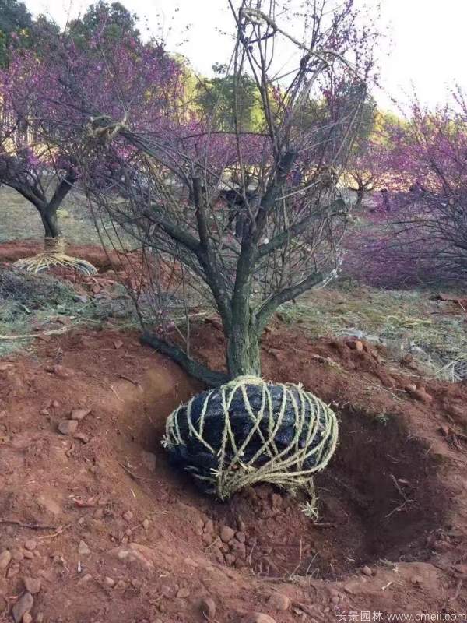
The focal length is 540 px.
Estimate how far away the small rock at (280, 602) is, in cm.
173.9
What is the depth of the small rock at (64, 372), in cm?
299.0
